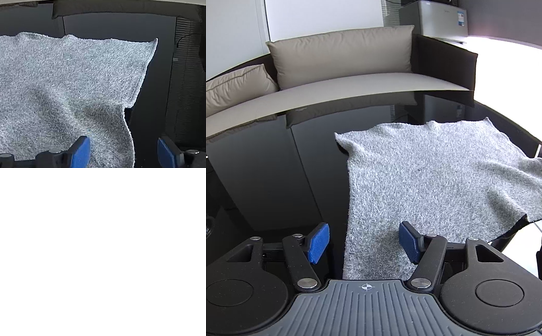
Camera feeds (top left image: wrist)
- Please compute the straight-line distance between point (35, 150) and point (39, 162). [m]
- approximately 0.111m
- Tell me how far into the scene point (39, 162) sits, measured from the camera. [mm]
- approximately 87mm
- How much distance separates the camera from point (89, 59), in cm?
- approximately 31.0cm
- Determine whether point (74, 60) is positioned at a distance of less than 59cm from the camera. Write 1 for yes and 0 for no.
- 1
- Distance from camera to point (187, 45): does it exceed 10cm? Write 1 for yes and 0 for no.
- 1
